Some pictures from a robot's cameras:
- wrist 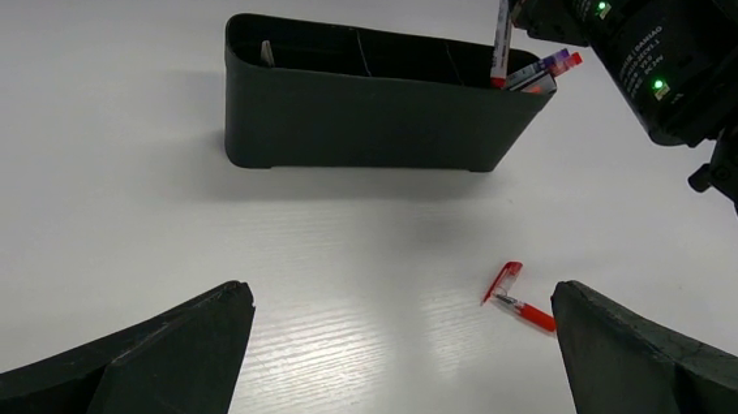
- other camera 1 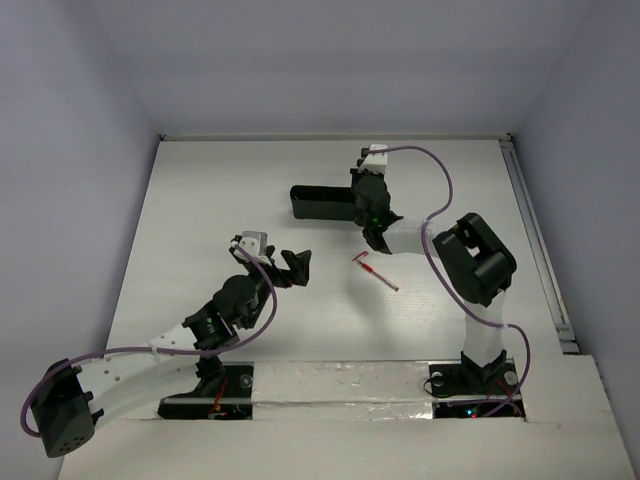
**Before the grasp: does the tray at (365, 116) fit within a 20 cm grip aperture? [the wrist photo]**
Yes

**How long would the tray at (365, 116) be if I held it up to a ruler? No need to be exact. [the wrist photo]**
Roughly 22 cm at its longest.

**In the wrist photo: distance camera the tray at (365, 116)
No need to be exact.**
About 36 cm from the camera.

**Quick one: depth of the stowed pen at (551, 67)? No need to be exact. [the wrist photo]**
40 cm from the camera.

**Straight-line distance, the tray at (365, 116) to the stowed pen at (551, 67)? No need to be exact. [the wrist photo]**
15 cm or so.

